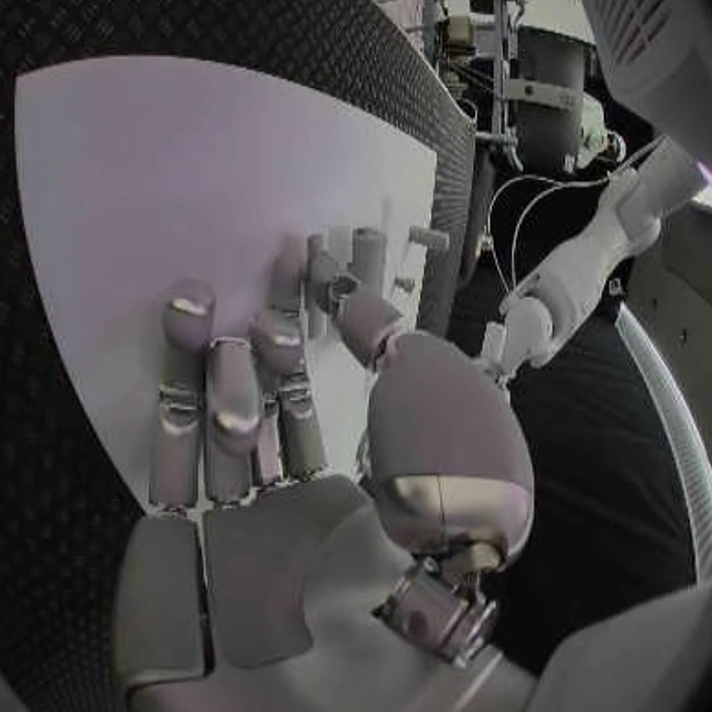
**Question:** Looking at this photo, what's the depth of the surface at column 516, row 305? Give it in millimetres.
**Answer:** 365 millimetres

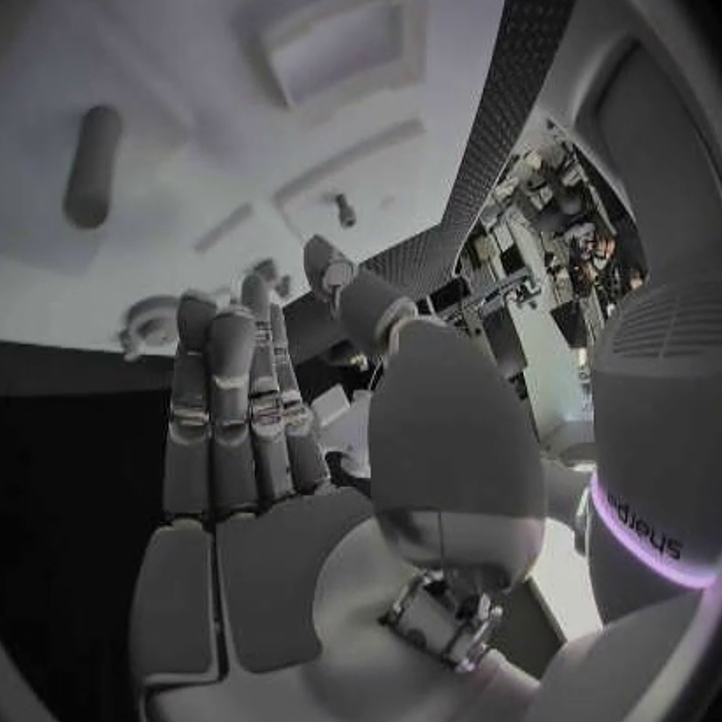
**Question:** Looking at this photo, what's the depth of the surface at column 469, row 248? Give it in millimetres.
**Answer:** 1304 millimetres

